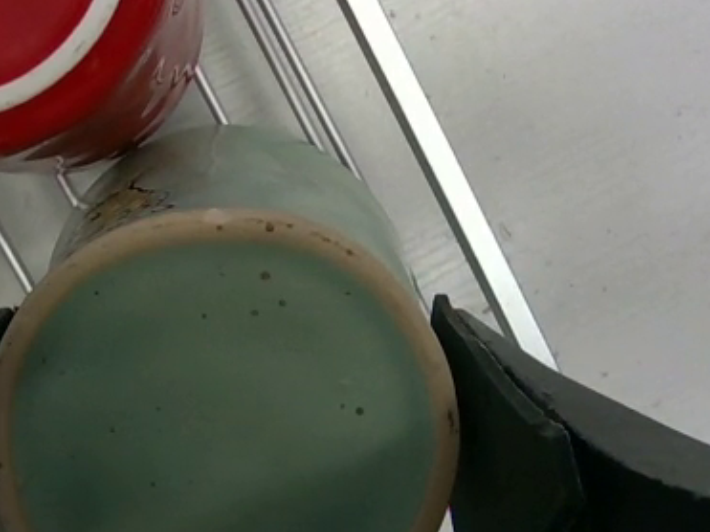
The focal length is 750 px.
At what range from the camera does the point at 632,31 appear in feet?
0.908

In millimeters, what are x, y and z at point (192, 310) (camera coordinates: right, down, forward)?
(-24, 7, 108)

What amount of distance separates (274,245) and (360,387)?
0.025 meters

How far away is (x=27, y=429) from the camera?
10.8cm

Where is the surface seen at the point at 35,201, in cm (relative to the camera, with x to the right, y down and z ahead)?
(-11.1, -2.2, 24.7)

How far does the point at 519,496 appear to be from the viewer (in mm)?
78

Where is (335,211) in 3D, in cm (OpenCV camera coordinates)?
(-0.4, -0.9, 12.8)

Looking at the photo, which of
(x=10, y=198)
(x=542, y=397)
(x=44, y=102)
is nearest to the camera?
(x=542, y=397)

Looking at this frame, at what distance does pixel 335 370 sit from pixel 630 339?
0.209m

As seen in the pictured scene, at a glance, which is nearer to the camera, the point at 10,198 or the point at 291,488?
the point at 291,488

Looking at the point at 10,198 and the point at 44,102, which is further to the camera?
the point at 10,198

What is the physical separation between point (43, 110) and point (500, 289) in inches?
4.27

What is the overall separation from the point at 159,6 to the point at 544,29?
180mm

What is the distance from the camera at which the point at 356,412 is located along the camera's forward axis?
11.4 cm

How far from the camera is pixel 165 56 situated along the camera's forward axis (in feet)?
0.494

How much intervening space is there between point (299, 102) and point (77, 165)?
0.093m

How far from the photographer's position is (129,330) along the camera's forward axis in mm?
108

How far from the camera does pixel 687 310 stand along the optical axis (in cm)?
29.5

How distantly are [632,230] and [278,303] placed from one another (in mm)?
211

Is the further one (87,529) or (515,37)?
(515,37)

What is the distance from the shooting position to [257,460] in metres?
0.114

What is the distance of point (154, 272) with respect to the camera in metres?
0.106

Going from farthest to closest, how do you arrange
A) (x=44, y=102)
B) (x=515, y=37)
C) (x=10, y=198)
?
(x=515, y=37) → (x=10, y=198) → (x=44, y=102)
